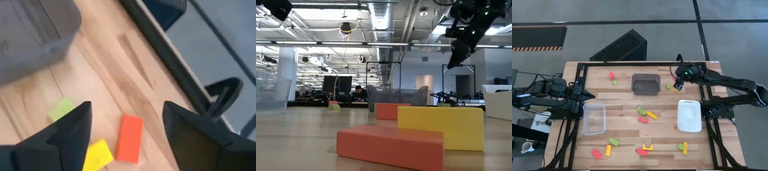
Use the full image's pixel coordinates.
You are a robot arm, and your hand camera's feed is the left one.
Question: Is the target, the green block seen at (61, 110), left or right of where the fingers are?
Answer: left

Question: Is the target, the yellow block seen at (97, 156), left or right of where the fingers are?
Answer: left

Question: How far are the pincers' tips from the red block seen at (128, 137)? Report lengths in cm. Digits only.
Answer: 15.1

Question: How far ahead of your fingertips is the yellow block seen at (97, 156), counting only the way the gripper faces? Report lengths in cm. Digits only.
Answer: 8.3

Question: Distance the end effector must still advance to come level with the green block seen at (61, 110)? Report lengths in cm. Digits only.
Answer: 11.3

